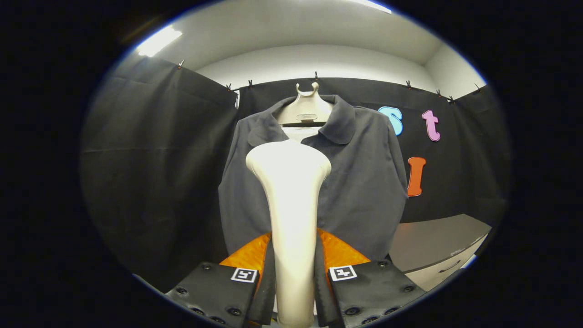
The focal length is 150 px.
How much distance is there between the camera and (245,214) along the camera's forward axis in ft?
0.998

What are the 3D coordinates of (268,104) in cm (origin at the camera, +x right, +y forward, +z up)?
(-22.9, 112.4, 62.8)

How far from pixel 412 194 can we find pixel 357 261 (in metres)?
1.107

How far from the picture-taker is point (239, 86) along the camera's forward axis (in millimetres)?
1284

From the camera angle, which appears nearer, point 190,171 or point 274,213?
point 274,213

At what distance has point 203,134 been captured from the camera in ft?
2.635

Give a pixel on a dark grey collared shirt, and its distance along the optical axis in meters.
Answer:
[360,181], 0.276 meters

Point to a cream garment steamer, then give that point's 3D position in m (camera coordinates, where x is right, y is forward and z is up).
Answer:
[291, 201], at (-0.004, 0.115, -0.028)

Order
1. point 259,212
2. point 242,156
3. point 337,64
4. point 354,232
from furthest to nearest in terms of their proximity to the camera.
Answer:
1. point 337,64
2. point 242,156
3. point 259,212
4. point 354,232

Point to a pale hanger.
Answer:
(306, 110)

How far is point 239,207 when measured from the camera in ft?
1.009

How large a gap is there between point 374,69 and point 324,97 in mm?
1384

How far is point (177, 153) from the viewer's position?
0.592 meters

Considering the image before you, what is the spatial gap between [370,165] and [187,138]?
88.9 centimetres

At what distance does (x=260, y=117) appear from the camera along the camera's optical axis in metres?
0.336

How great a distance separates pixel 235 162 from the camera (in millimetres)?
332

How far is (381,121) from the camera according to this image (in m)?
0.287

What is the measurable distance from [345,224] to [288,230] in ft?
0.664

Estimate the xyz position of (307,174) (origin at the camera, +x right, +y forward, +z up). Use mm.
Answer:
(9, 127, -4)

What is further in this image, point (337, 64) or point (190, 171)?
point (337, 64)
